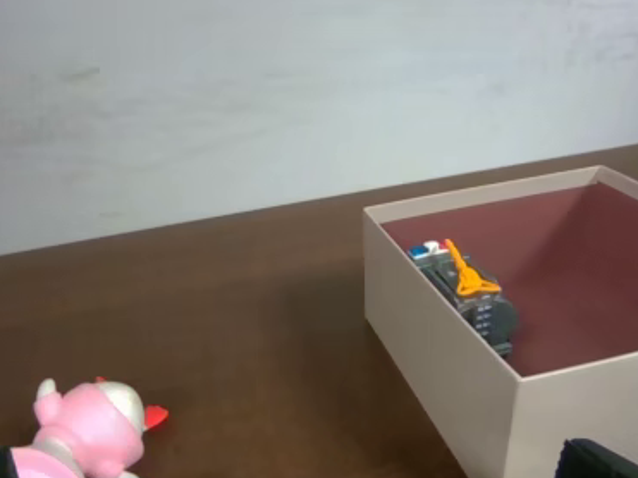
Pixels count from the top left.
On which side of the pink toy, right or left as the camera sees it, should a brace go so it doesn't tip when the gripper pushes it sideways?
Left.

In a list sorted by increasing x-coordinate, would an object exactly at the image centre come before or after the pink toy?
After.

